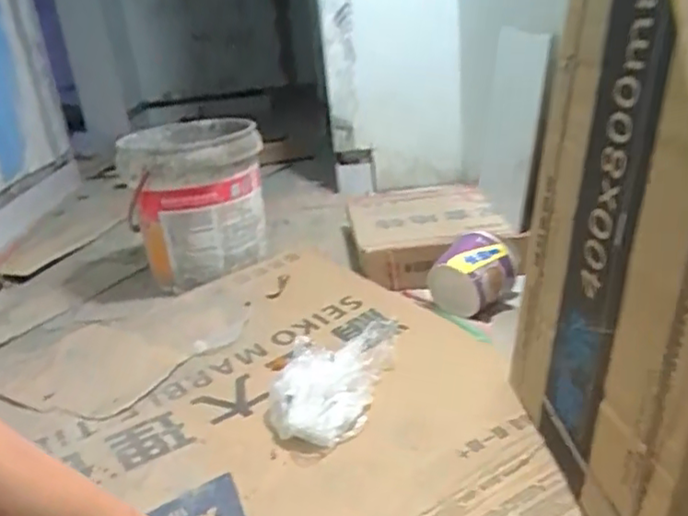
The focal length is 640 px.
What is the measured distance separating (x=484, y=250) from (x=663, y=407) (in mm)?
616

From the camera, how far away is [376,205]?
1.59 m

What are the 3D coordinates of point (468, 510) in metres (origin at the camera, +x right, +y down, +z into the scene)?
(0.144, 0.294, 0.738)

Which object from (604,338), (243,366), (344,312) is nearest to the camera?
(604,338)

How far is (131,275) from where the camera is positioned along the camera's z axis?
1646 mm

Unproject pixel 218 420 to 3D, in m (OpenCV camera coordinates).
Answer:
(-0.190, 0.247, 0.963)

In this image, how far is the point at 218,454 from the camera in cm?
90.1

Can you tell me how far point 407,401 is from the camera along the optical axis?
960 mm

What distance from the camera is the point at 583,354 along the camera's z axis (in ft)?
2.44

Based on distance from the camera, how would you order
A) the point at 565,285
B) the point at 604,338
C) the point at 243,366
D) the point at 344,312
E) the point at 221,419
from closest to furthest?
the point at 604,338 < the point at 565,285 < the point at 221,419 < the point at 243,366 < the point at 344,312

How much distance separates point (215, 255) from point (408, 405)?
0.64 m

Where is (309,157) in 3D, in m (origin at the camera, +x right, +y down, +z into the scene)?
(-0.131, -0.376, 2.369)

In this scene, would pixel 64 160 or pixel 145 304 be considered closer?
pixel 145 304

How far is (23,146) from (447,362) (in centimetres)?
181.9

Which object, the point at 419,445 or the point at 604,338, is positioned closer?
the point at 604,338

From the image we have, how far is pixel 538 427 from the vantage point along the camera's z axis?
905mm

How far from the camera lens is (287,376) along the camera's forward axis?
956mm

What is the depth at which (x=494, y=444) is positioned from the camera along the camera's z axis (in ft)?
2.79

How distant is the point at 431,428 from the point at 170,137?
979mm

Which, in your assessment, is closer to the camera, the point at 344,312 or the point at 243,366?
the point at 243,366

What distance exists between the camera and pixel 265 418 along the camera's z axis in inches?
37.17

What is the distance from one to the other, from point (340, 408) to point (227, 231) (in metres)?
0.60

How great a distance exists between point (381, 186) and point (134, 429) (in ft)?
4.08
